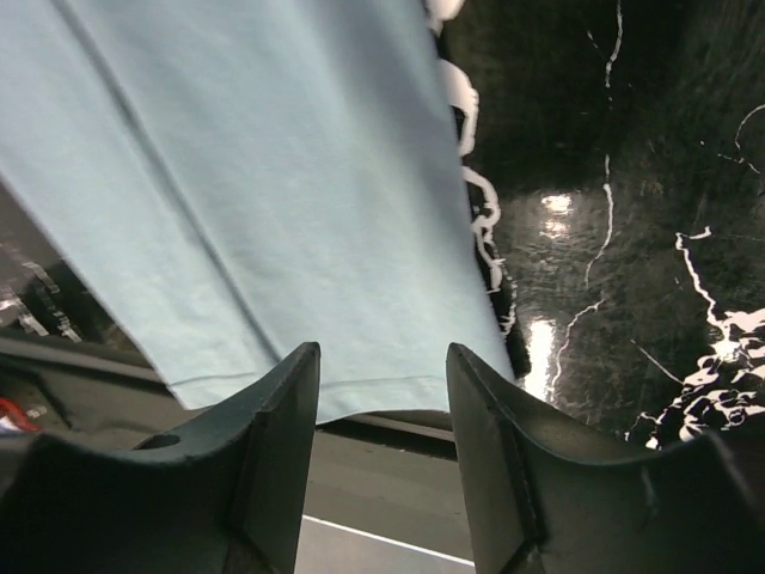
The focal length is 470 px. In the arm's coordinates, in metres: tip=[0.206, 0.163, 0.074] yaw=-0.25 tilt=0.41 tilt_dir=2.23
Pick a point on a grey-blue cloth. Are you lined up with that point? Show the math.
Grey-blue cloth: pixel (237, 164)
Where the gripper would land: (434, 251)
Error right in the image ≈ -0.089 m
Error up in the image ≈ 0.030 m
Image right, in the arm's axes = (cos(yaw), sin(yaw)) = (cos(-0.25), sin(-0.25)) = (0.969, -0.247)
Image up, in the arm's axes = (-sin(yaw), cos(yaw)) = (0.247, 0.969)
Move = error right × image right + error up × image up = -0.089 × (0.969, -0.247) + 0.030 × (0.247, 0.969) = (-0.079, 0.051) m
New position = tip + move = (0.206, 0.163) + (-0.079, 0.051) = (0.127, 0.214) m
Distance to move = √((-0.079)² + 0.051²) = 0.094 m
Lined up (within 0.02 m)? 0.094 ≥ 0.02, so no
